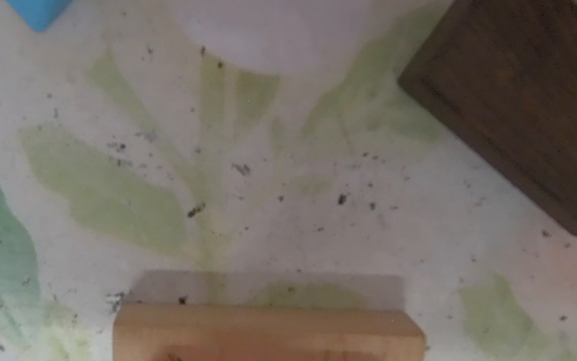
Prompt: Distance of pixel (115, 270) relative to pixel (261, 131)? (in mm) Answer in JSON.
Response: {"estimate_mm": 50}

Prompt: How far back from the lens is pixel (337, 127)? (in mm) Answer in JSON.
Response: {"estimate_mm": 124}

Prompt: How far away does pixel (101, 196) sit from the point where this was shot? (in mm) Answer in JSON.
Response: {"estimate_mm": 117}

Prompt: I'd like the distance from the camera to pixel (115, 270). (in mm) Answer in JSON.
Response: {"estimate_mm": 120}

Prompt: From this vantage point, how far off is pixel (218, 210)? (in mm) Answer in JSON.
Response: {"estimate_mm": 122}

